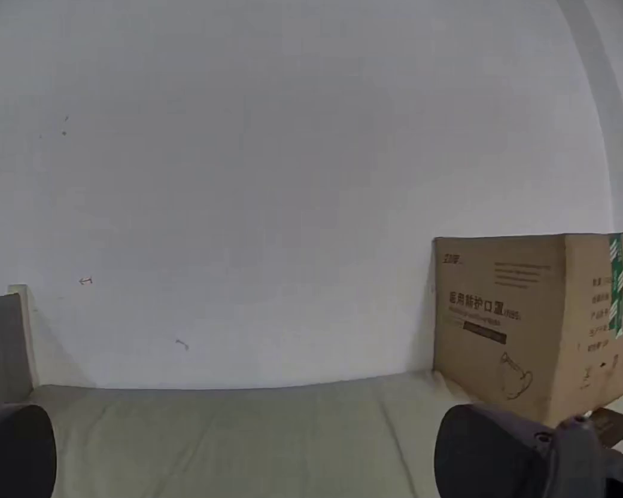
Measured from the camera, the spot at (436, 334) is 1245mm away.
The 3D distance between the spot at (343, 128) and the spot at (436, 334) comes to 838mm.
The estimated depth of the spot at (343, 128) from the camera is 1174mm.
Going straight from the spot at (99, 22) to the spot at (440, 201) covers 1510mm.
Measured from the camera, the spot at (417, 386) is 1067mm away.
Relative to the camera, the spot at (440, 201) sits at a depth of 1261mm.
From the spot at (417, 386) to the spot at (419, 167) it is 781mm.
From the look of it, the spot at (419, 167) is 1240mm from the camera.
